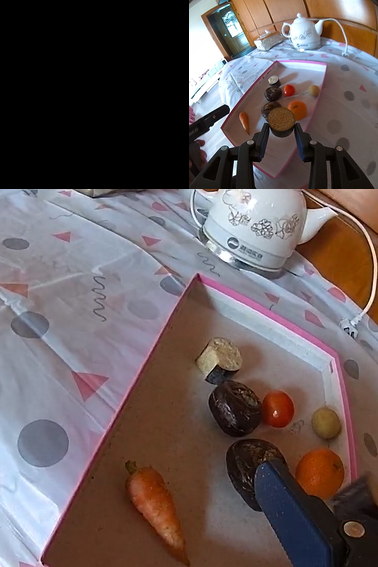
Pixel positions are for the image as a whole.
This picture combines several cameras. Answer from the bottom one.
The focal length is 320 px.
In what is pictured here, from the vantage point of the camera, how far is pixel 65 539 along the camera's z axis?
0.447 feet

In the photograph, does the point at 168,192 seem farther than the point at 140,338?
Yes

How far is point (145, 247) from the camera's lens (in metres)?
0.384

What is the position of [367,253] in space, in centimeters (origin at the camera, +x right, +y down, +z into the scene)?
(32.6, -20.8, 46.8)

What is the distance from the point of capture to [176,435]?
209 millimetres

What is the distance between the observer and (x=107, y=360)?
229 mm

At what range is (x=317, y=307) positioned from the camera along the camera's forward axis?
1.554 ft

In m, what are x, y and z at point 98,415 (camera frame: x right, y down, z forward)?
(-0.057, 0.024, 0.194)

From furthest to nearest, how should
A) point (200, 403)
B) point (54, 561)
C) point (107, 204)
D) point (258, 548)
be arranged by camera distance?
point (107, 204)
point (200, 403)
point (258, 548)
point (54, 561)

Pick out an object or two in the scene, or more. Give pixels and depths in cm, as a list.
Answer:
- kettle (259, 222): 39.8 cm
- carrot (157, 504): 15.4 cm
- tomato (277, 408): 24.0 cm
- small pale fruit (326, 422): 26.3 cm
- pink-edged tray (171, 421): 21.4 cm

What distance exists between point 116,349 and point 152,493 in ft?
0.406

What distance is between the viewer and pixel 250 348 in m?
0.313

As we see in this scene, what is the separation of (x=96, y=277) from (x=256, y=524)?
0.260m

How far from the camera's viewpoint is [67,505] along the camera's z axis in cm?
12.3

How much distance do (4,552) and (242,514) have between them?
14.7 cm

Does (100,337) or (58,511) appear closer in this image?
(58,511)

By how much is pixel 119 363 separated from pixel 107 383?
0.077 ft

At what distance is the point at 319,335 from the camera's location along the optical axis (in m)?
0.381
